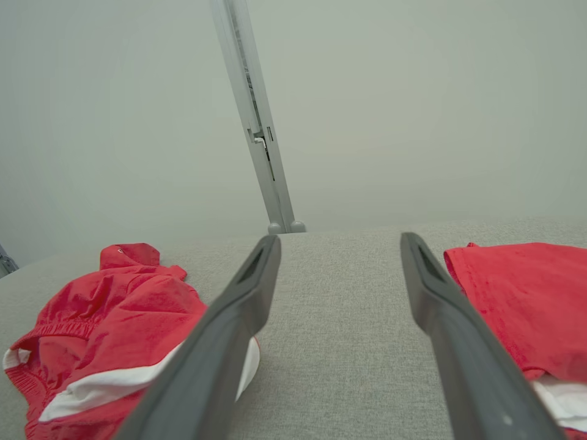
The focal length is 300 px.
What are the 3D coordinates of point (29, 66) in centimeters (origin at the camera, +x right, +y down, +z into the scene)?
(-69.2, -40.4, 83.0)

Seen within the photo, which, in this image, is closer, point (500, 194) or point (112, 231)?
point (500, 194)

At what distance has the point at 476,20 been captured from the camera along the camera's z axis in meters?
0.56

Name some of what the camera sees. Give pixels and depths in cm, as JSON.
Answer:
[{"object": "shorts", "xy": [115, 318], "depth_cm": 27.2}]

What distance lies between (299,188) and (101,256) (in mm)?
501

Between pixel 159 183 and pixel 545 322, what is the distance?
916mm

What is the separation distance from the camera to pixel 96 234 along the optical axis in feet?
3.38

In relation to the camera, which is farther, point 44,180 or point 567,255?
point 44,180

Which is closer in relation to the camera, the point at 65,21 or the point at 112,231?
the point at 65,21

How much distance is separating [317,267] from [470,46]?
0.58 m

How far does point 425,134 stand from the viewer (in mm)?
674

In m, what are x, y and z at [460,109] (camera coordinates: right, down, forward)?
(0.374, -0.250, 0.633)

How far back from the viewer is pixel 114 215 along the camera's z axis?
98.2cm

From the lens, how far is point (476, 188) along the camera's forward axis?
2.293ft

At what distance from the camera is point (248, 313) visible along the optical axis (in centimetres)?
8.3

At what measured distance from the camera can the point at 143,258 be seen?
429mm

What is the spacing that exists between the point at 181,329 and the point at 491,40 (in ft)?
2.44

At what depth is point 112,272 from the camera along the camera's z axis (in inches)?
14.33
